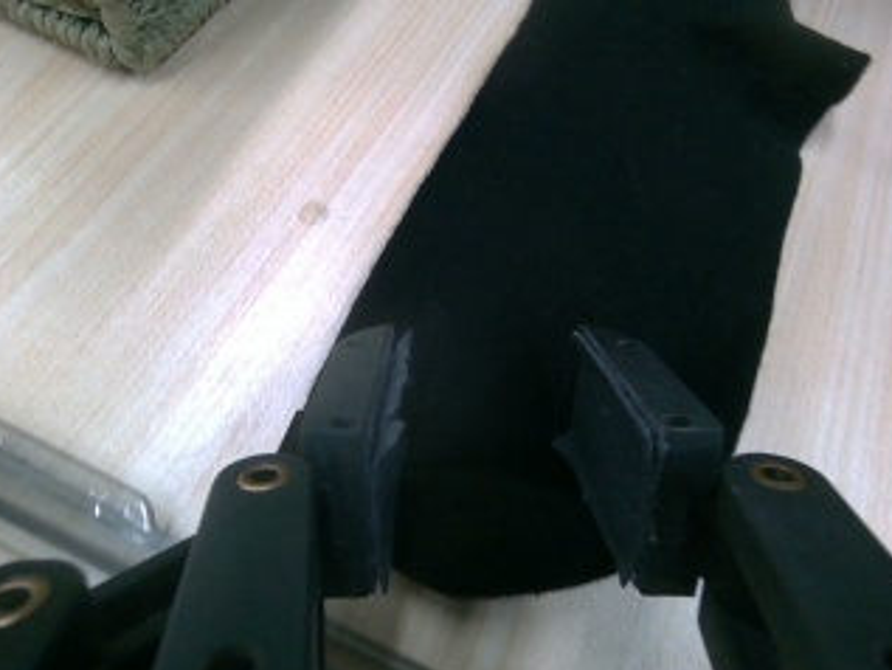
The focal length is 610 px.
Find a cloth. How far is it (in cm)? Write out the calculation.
Position in the image: (600, 209)
Edges: (415, 198), (755, 368)
Apparent size = sqrt((755 - 415)**2 + (368 - 198)**2) = 380 px
True size ~ 7.4 cm
Depth = focal length * true size / apparent size = 610 * 7.4 / 380 = 11.9 cm
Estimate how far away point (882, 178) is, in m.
0.16
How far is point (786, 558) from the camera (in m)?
0.06
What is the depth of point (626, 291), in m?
0.12
